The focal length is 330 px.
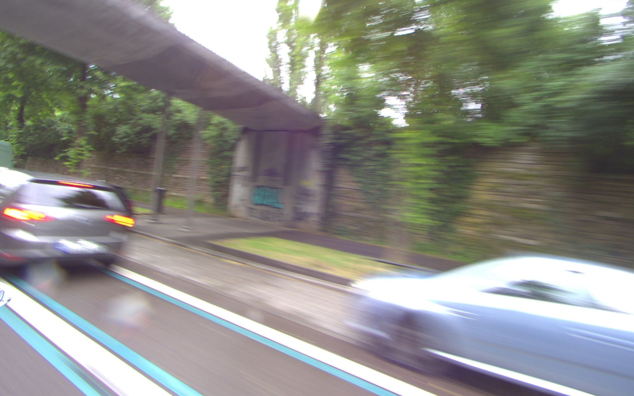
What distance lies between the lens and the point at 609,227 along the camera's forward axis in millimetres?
9441

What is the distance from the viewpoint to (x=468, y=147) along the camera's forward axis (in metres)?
11.7

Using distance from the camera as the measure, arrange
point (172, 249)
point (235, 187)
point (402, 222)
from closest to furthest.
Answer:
point (402, 222) < point (172, 249) < point (235, 187)

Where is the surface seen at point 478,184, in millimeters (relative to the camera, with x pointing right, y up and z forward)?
(5608, 734, 11402)

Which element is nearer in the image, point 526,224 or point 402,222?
point 402,222

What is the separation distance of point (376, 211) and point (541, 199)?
5.51m

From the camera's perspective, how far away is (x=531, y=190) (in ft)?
34.6

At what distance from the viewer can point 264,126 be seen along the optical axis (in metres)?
14.8

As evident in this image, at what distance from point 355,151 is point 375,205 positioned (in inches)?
97.3

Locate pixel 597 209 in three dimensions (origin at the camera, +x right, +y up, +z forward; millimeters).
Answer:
(8253, -84, 9632)

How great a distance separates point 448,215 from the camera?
11.6 m

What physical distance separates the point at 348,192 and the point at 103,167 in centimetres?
2153

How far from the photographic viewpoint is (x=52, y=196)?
473cm

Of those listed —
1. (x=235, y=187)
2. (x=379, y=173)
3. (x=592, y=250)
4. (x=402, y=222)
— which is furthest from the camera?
(x=235, y=187)

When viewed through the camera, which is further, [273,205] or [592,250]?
[273,205]

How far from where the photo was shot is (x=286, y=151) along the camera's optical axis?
14967 mm

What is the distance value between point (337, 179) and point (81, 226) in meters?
10.6

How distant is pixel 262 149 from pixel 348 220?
5.52 metres

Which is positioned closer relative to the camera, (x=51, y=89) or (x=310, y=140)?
(x=310, y=140)

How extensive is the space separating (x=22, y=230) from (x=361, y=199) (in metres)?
10.9

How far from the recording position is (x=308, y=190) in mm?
14577

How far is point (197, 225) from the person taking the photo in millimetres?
12489

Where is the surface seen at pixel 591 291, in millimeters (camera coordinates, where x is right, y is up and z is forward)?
(2561, -762, 3057)
